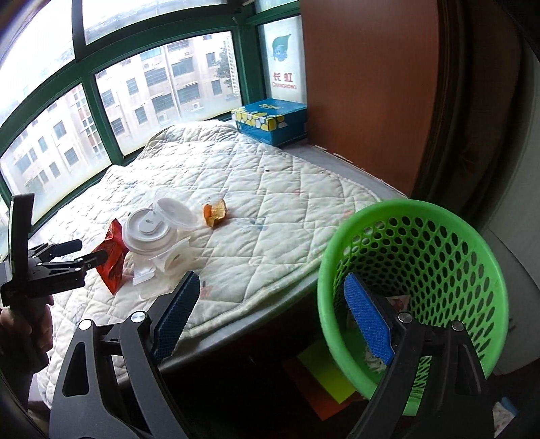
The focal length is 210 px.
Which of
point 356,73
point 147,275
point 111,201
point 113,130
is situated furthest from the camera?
point 113,130

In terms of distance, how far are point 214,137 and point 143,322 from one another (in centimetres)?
63.9

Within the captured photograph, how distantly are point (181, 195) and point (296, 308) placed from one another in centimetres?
31.8

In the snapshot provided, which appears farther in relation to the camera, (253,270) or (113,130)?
(113,130)

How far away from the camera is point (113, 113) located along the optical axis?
0.528 m

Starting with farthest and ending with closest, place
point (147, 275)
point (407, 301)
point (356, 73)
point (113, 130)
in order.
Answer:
1. point (113, 130)
2. point (407, 301)
3. point (356, 73)
4. point (147, 275)

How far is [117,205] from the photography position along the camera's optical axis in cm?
43.4

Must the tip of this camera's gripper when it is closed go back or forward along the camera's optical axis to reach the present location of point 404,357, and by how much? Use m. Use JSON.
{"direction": "back", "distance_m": 0.082}

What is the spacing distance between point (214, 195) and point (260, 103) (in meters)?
0.396

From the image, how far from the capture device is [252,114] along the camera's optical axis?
0.517m

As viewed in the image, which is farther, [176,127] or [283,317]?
[176,127]

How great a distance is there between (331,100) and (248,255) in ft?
1.158

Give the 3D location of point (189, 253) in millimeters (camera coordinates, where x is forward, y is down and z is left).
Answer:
(290, 52, 124)

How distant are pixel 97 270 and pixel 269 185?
0.355 metres

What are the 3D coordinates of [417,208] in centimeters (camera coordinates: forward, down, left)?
(24.2, -1.4, -20.5)

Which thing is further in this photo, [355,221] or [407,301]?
[407,301]

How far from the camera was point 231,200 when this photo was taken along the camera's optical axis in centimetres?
37.6

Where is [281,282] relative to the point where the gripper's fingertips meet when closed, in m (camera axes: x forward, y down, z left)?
(0.117, 0.042, -0.010)

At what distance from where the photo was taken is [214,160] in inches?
19.71

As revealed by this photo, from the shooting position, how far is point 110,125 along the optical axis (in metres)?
0.540

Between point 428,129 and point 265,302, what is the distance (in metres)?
0.346

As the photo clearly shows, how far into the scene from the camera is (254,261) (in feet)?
0.901

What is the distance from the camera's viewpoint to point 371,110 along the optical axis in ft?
1.018

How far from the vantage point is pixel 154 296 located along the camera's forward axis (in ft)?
0.803

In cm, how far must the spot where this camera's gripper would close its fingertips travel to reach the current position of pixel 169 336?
7.6

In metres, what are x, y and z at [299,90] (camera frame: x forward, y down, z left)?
(0.892, -0.636, -0.138)

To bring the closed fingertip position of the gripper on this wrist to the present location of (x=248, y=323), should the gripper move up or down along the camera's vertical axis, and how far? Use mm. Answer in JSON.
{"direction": "down", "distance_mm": 87}
